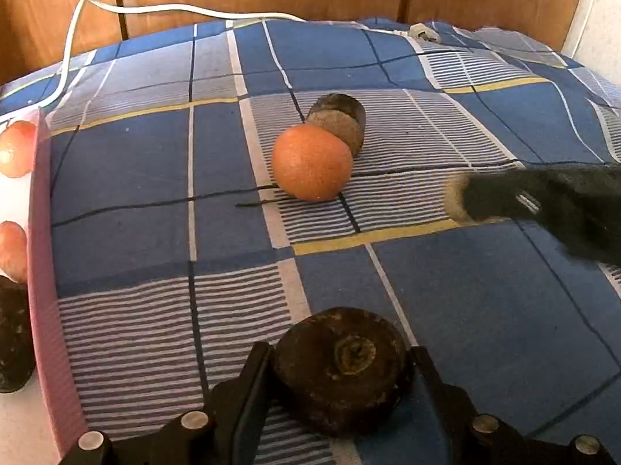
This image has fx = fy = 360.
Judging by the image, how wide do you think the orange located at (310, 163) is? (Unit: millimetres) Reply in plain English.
About 38 millimetres, judging by the image.

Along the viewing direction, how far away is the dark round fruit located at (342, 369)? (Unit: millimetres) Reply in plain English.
Roughly 101 millimetres from the viewpoint.

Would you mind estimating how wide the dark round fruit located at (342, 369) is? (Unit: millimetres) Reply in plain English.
Looks like 40 millimetres.

